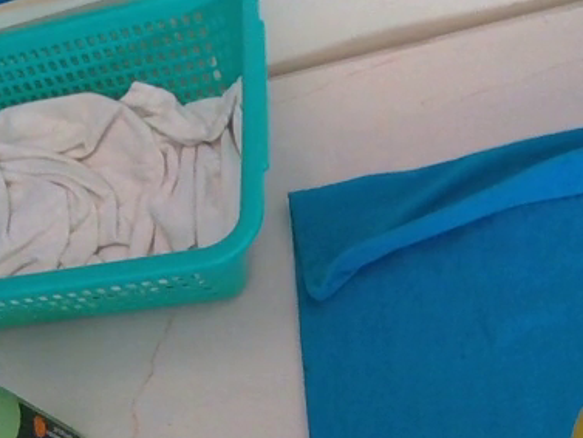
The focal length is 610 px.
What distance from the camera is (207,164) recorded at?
487 millimetres

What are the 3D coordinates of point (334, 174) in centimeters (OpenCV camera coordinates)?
(3.3, -3.5, 47.5)

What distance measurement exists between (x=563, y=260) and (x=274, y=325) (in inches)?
7.46

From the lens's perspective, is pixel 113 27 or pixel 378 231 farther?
pixel 113 27

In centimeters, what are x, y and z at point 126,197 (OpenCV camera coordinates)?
(-13.6, -1.8, 49.1)

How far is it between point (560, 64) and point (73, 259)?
1.344 feet

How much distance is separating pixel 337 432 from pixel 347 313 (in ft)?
0.252

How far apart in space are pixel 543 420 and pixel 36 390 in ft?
1.077

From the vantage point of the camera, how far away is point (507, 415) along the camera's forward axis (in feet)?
1.143

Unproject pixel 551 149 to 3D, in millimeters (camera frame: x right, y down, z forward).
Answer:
(183, -49, 441)

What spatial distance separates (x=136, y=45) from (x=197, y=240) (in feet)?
0.590

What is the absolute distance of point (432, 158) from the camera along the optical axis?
464mm

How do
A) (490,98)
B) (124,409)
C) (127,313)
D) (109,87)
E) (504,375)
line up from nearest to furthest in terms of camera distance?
(504,375)
(124,409)
(127,313)
(490,98)
(109,87)

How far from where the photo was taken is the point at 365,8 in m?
0.534

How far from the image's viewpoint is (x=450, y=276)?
1.326 ft

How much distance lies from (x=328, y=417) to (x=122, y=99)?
0.321m

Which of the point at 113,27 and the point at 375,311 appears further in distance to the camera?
the point at 113,27

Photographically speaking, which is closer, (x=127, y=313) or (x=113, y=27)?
(x=127, y=313)

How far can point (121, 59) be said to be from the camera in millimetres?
514

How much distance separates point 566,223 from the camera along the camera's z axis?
0.407 m

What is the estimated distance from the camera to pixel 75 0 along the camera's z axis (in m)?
0.493

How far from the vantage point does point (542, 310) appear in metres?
0.379

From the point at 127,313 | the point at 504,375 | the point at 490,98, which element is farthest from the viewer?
the point at 490,98
